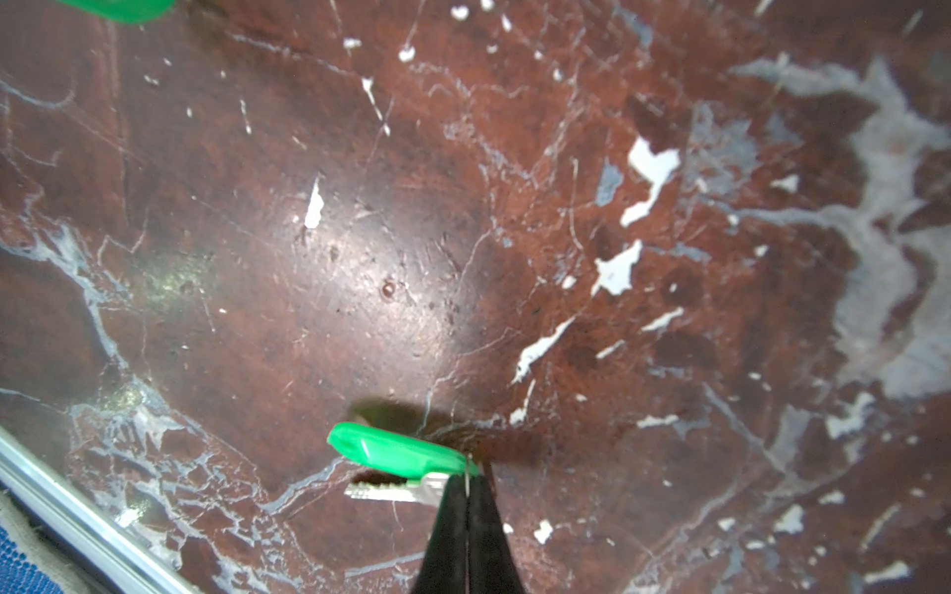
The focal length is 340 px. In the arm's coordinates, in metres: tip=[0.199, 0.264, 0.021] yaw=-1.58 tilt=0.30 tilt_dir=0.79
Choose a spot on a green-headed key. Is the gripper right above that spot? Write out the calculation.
Green-headed key: at (396, 453)
Going straight down, the gripper lands at: (468, 456)
Gap right in the picture ≈ -0.022 m
Gap up in the picture ≈ 0.003 m
Picture right, in the arm's axes = (cos(yaw), sin(yaw)) = (cos(-1.58), sin(-1.58)) = (-0.009, -1.000)
Picture up, in the arm's axes = (-sin(yaw), cos(yaw)) = (1.000, -0.009)
Move = gap right * picture right + gap up * picture up = -0.022 * (-0.009, -1.000) + 0.003 * (1.000, -0.009) = (0.003, 0.022) m
Target = tip + move = (0.199, 0.264) + (0.003, 0.022) = (0.202, 0.286) m
Length of the move = sqrt(0.003^2 + 0.022^2) = 0.022 m
Lined up (within 0.02 m)? 0.022 >= 0.02, so no
